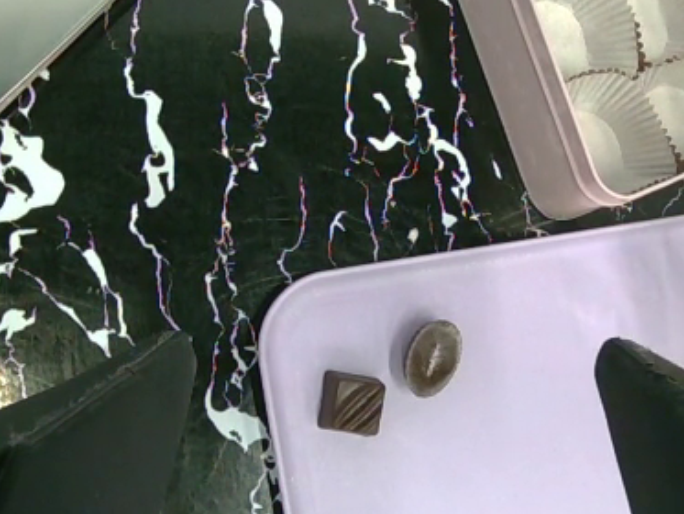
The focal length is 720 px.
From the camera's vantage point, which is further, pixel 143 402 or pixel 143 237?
pixel 143 237

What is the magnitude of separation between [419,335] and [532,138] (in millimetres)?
115

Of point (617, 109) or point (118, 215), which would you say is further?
point (617, 109)

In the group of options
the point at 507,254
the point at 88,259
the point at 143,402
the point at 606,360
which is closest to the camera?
the point at 143,402

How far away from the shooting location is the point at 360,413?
1.063 ft

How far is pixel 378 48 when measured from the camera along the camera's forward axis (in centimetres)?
36.0

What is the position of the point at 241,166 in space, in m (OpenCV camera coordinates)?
(-0.046, -0.042, 0.335)

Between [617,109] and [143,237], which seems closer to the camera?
[143,237]

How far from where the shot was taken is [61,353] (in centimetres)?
30.6

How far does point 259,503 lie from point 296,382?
0.181ft

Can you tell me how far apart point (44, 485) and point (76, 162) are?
0.248 m

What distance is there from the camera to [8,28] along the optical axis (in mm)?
315

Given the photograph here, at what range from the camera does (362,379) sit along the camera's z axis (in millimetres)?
326

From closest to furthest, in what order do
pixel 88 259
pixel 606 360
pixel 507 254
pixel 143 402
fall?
pixel 143 402 < pixel 606 360 < pixel 88 259 < pixel 507 254

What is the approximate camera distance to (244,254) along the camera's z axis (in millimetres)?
331

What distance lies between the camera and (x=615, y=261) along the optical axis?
379 mm

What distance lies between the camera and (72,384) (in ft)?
0.368

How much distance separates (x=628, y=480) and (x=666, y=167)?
27.6cm

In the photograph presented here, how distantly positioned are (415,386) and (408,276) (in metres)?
0.054

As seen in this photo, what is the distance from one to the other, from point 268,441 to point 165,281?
8.4cm

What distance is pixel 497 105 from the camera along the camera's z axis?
1.220ft

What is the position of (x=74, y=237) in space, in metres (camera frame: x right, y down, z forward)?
(-0.113, -0.008, 0.313)

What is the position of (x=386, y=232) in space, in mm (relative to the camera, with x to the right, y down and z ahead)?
(22, -12, 350)
